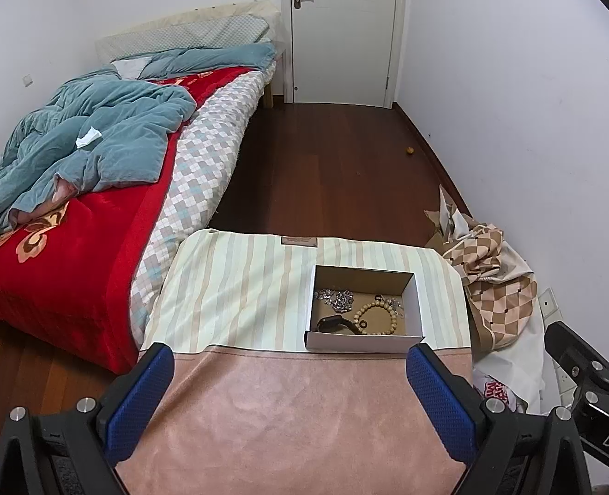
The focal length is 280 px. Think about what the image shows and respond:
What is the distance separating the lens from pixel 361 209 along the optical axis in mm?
1342

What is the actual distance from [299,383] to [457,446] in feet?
1.224

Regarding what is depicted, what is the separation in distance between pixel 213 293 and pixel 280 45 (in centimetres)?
199.7

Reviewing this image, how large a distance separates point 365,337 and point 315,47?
222.4 cm

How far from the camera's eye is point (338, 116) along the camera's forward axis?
2044 mm

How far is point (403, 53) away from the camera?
1.791 m

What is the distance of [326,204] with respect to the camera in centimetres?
135.1

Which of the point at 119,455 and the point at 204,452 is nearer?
the point at 119,455

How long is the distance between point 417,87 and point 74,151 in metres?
2.045

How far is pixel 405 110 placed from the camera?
200.0 cm

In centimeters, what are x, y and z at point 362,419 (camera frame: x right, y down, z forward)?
(9.1, 25.6, 36.4)

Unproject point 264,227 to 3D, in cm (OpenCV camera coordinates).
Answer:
(-17.6, -8.8, 123.8)

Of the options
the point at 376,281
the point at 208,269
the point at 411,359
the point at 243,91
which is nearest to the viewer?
the point at 411,359

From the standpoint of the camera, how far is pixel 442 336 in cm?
45.4

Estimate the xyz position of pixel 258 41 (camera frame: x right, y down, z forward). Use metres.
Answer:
(-0.305, -1.508, 1.648)

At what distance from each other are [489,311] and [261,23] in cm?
214.1

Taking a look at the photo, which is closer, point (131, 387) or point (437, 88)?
point (131, 387)

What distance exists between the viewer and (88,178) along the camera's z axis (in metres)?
0.616

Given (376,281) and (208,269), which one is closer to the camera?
(376,281)

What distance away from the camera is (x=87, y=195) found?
2.045 feet

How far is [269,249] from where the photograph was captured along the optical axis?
0.567 metres

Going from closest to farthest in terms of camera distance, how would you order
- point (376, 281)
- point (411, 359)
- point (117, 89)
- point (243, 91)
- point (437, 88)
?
point (411, 359)
point (376, 281)
point (117, 89)
point (243, 91)
point (437, 88)

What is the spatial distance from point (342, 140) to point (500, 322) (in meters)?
1.459
